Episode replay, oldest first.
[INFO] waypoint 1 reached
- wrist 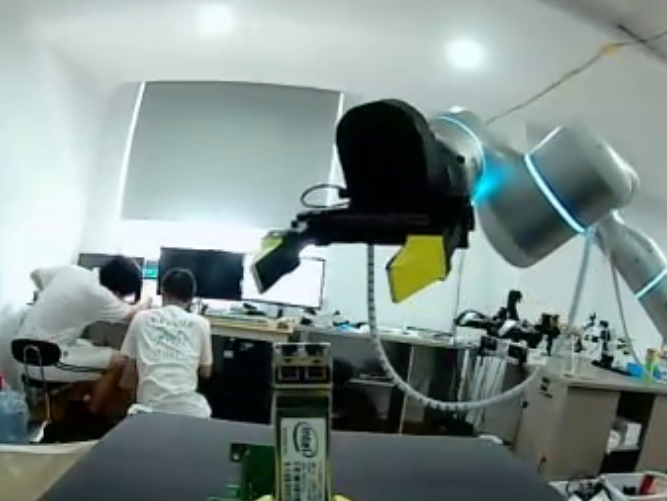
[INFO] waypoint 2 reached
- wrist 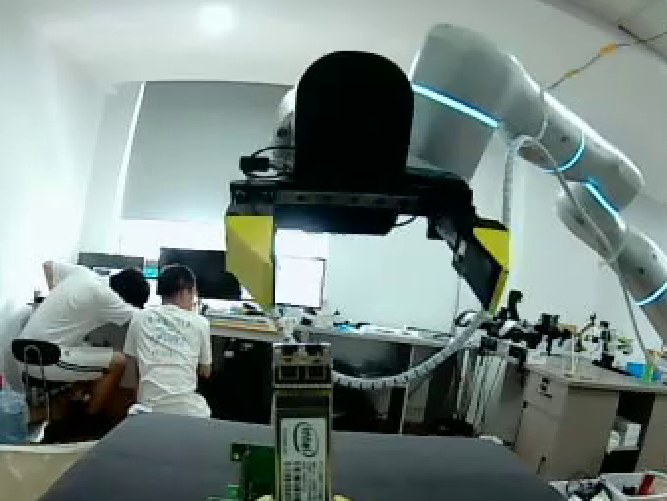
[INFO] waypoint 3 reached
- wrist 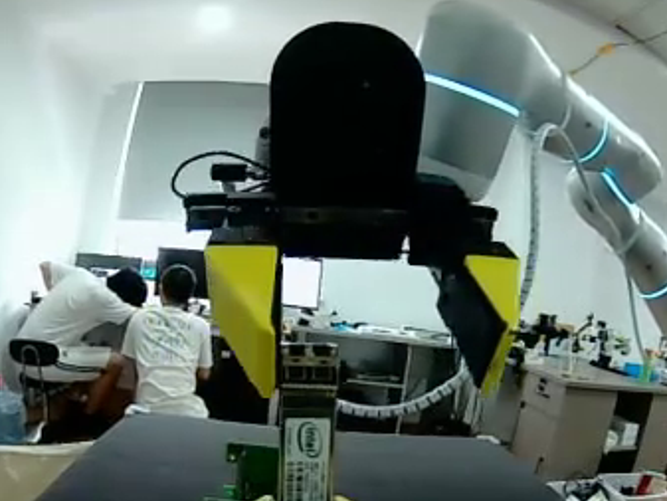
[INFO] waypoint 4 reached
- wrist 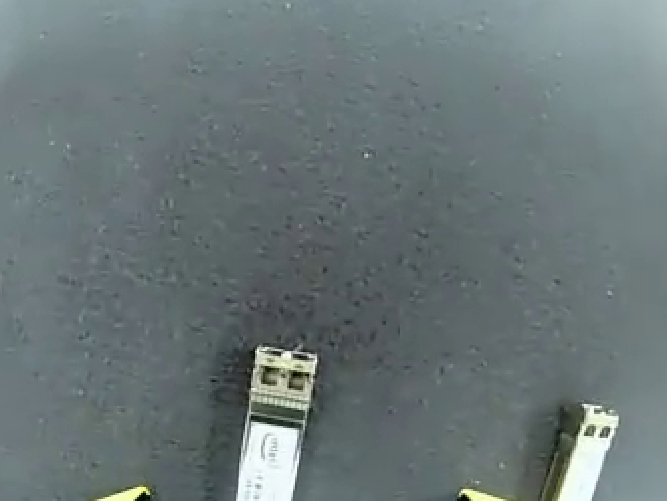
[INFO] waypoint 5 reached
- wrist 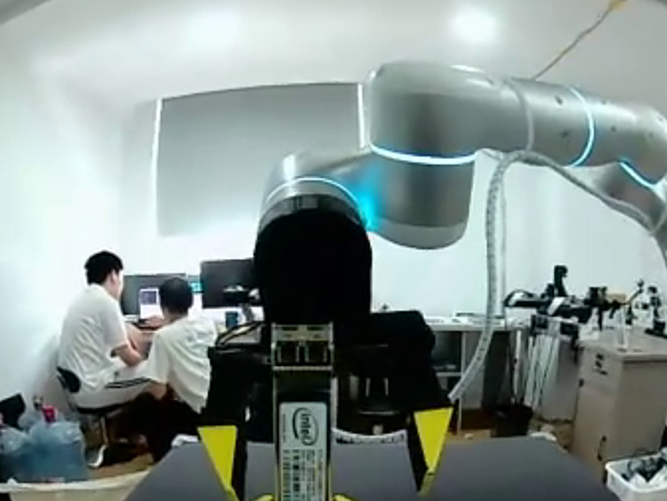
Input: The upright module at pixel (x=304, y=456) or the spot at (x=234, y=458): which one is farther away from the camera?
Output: The spot at (x=234, y=458).
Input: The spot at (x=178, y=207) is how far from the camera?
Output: Roughly 316cm.
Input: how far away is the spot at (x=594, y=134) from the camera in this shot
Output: Roughly 39cm.
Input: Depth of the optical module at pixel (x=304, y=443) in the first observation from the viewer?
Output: Roughly 11cm.
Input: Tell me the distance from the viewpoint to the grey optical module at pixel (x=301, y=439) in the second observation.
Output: Roughly 10cm.
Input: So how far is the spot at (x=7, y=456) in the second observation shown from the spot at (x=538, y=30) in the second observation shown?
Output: Roughly 289cm.
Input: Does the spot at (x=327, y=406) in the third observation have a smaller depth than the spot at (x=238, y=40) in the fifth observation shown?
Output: Yes.
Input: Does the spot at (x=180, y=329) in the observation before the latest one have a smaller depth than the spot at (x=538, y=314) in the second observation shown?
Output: Yes.
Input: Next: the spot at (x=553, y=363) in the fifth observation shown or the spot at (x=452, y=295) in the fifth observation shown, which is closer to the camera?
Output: The spot at (x=553, y=363) in the fifth observation shown.
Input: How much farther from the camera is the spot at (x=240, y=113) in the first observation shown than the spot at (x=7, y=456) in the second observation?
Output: 259cm.
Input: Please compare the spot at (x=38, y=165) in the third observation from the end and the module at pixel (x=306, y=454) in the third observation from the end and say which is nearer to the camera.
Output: The module at pixel (x=306, y=454) in the third observation from the end.
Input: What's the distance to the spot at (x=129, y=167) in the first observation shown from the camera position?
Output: Roughly 307cm.
